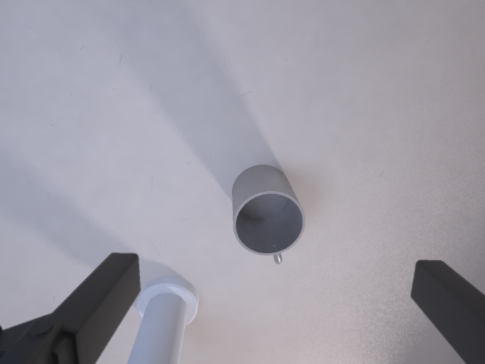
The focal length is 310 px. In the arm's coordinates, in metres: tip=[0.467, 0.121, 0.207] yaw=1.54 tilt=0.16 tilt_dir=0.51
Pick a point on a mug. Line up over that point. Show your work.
Mug: at (266, 213)
Where the gripper would land: (241, 120)
Offset right in the picture ≈ 0.036 m
Offset up in the picture ≈ -0.129 m
Picture right, in the arm's axes = (cos(yaw), sin(yaw)) = (cos(1.54), sin(1.54)) = (0.031, 1.000)
Picture up, in the arm's axes = (-sin(yaw), cos(yaw)) = (-1.000, 0.031)
Move = offset right × picture right + offset up × picture up = 0.036 × (0.031, 1.000) + (-0.129) × (-1.000, 0.031) = (0.130, 0.032) m
Target = tip + move = (0.467, 0.121) + (0.130, 0.032) = (0.597, 0.153) m
Length of the move = √(0.130² + 0.032²) = 0.134 m
Already lined up (within 0.02 m)? 0.134 ≥ 0.02, so no
